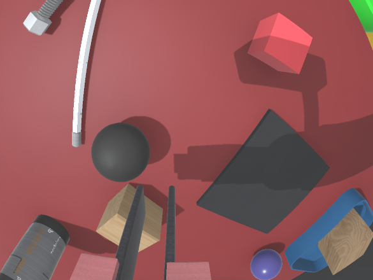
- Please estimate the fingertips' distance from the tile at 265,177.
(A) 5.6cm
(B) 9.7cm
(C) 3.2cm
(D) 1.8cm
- (B)
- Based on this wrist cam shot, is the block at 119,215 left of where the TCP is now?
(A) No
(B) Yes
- (B)
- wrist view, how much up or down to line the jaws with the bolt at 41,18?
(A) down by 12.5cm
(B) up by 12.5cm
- (B)
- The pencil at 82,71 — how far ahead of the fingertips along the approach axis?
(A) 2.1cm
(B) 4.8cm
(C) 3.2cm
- (C)
